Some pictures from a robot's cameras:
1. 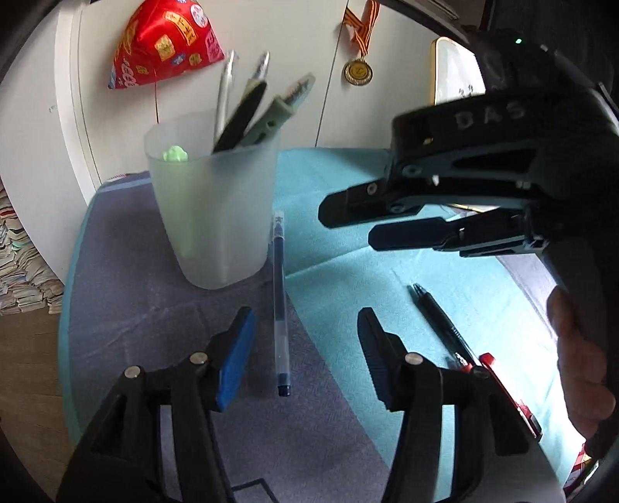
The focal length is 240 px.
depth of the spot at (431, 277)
18.9 centimeters

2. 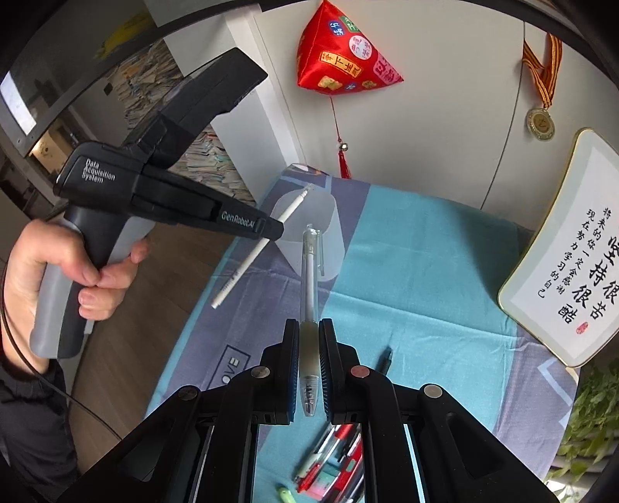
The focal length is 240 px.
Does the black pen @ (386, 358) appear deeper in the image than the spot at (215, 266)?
no

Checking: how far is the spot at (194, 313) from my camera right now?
32.2 centimeters

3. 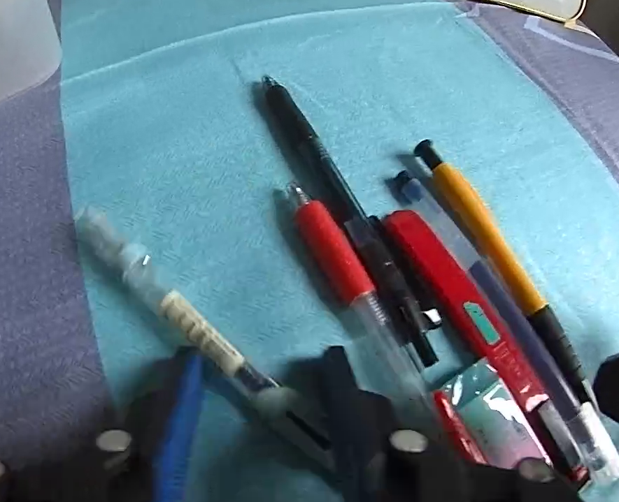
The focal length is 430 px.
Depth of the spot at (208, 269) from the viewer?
14.0 centimeters

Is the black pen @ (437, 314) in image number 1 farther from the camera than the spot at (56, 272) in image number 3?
yes

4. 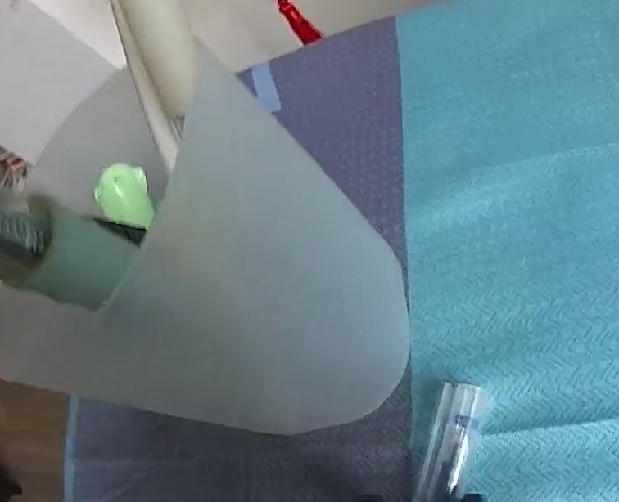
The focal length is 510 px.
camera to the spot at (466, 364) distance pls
12.5 centimeters

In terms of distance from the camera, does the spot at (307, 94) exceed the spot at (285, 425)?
yes

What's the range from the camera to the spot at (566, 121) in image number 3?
20.4 centimeters

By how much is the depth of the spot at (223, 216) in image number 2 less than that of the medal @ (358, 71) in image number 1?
29.3 centimeters

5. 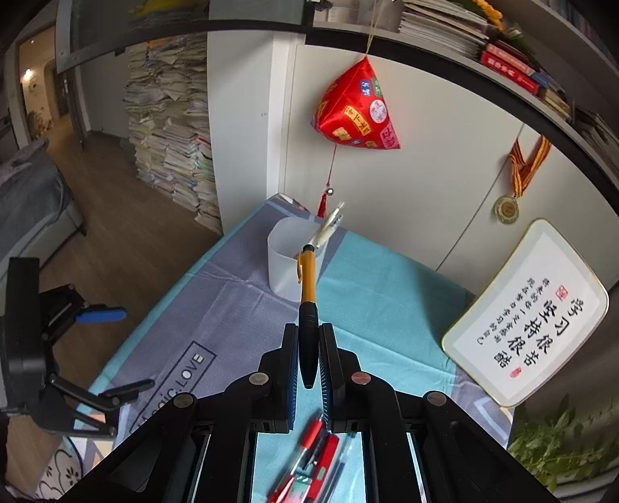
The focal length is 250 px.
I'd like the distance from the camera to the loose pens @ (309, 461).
19.9 centimeters

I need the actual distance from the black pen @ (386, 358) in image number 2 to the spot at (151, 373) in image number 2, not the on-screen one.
111.7 centimeters

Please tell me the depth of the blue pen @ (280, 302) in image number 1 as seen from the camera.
14.9 centimeters

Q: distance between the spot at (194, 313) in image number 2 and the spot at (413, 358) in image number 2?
30.1 centimeters

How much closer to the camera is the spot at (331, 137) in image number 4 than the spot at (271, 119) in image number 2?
32.1 centimeters

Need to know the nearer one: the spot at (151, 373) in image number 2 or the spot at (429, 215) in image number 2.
the spot at (429, 215) in image number 2

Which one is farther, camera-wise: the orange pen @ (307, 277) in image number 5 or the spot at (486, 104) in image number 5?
the spot at (486, 104) in image number 5

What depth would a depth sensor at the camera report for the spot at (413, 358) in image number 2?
23.0 centimeters

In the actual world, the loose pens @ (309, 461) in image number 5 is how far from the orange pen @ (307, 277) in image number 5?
22.2 centimeters

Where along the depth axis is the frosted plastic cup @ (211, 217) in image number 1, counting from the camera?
10.5 centimeters

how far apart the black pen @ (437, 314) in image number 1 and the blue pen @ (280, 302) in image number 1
11.8 centimeters

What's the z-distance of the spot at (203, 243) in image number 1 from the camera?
11.6 centimeters

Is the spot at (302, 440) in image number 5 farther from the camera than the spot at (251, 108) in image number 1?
yes

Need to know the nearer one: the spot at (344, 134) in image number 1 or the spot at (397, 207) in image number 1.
the spot at (397, 207) in image number 1

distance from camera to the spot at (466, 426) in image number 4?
11.5 centimeters

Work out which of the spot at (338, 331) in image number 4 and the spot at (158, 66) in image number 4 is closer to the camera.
the spot at (158, 66) in image number 4

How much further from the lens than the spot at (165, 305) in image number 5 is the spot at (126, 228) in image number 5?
77.2 centimeters

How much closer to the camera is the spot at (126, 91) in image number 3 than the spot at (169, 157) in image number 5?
83.7 centimeters

